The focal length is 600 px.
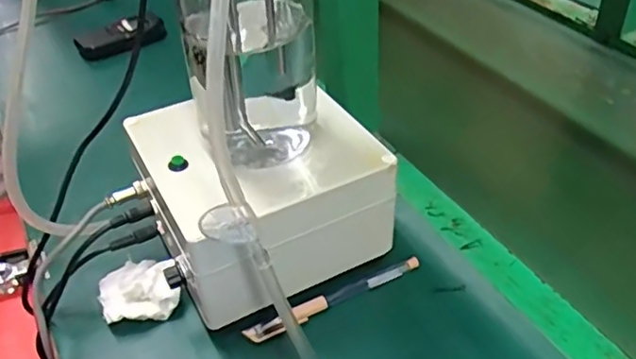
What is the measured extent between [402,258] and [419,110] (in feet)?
1.777

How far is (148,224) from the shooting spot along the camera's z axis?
47.0 cm

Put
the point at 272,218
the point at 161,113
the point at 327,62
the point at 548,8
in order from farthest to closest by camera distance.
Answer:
the point at 548,8
the point at 327,62
the point at 161,113
the point at 272,218

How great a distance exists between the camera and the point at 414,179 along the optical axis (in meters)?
0.557

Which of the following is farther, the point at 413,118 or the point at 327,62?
the point at 413,118

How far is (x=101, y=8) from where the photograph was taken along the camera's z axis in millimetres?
922

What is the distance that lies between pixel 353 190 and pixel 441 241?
125 mm

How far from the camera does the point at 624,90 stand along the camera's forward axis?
0.662 meters

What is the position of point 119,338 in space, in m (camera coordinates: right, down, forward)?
(-0.149, 0.119, 0.451)

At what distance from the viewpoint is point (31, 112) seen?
27.05 inches

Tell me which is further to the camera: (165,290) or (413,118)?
(413,118)

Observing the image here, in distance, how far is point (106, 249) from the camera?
465 millimetres

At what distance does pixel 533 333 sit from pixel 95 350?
32.0 cm

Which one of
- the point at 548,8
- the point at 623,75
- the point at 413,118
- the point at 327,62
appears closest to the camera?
the point at 327,62

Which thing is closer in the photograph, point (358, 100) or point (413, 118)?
point (358, 100)

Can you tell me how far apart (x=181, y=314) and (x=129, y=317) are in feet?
0.127

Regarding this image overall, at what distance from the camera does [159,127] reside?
0.493m

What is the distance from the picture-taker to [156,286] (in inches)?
18.05

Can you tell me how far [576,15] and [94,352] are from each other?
698mm

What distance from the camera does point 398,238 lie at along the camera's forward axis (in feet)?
1.636

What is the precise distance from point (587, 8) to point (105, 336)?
2.304 feet

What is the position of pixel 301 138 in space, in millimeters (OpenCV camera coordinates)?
(-12, -29, 426)

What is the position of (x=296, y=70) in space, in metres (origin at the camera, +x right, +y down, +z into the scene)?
(-0.014, -0.074, 0.407)
